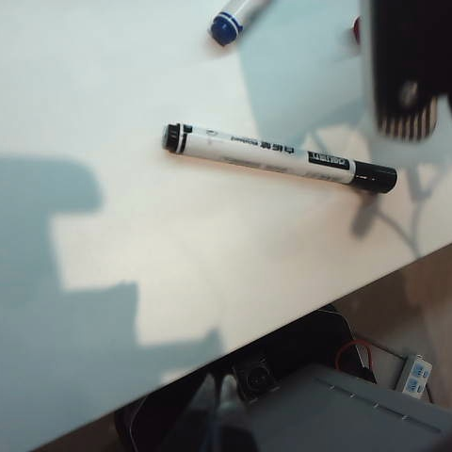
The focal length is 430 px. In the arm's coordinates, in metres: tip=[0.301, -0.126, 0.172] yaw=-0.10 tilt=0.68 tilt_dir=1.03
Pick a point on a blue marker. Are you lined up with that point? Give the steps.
Blue marker: at (223, 27)
Going straight down, the gripper lands at: (153, 321)
Gap right in the picture ≈ 0.027 m
Gap up in the picture ≈ 0.160 m
Picture right, in the arm's axes = (cos(yaw), sin(yaw)) = (cos(-0.10), sin(-0.10)) = (0.995, -0.100)
Picture up, in the arm's axes = (-sin(yaw), cos(yaw)) = (0.100, 0.995)
Move = gap right × picture right + gap up × picture up = 0.027 × (0.995, -0.100) + 0.160 × (0.100, 0.995) = (0.043, 0.157) m
New position = tip + move = (0.301, -0.126) + (0.043, 0.157) = (0.344, 0.031) m
Distance to move = √(0.043² + 0.157²) = 0.163 m
Lined up (within 0.02 m)? 0.163 ≥ 0.02, so no
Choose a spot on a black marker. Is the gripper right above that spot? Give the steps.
Black marker: at (196, 141)
Going straight down, the gripper lands at: (153, 321)
Gap right in the picture ≈ 0.015 m
Gap up in the picture ≈ 0.096 m
Picture right, in the arm's axes = (cos(yaw), sin(yaw)) = (cos(-0.10), sin(-0.10)) = (0.995, -0.100)
Picture up, in the arm's axes = (-sin(yaw), cos(yaw)) = (0.100, 0.995)
Move = gap right × picture right + gap up × picture up = 0.015 × (0.995, -0.100) + 0.096 × (0.100, 0.995) = (0.025, 0.094) m
New position = tip + move = (0.301, -0.126) + (0.025, 0.094) = (0.326, -0.032) m
Distance to move = √(0.025² + 0.094²) = 0.097 m
Lined up (within 0.02 m)? 0.097 ≥ 0.02, so no
